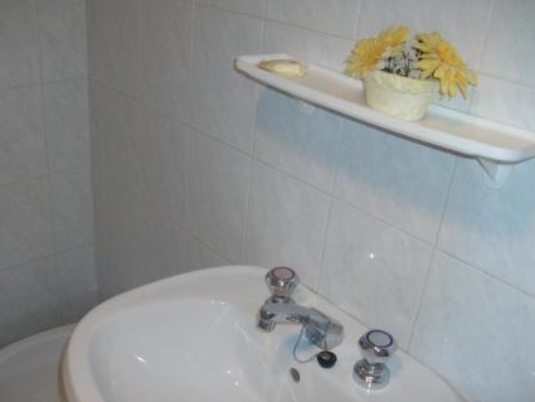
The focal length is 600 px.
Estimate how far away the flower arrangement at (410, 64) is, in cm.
82.7
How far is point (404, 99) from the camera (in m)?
0.814
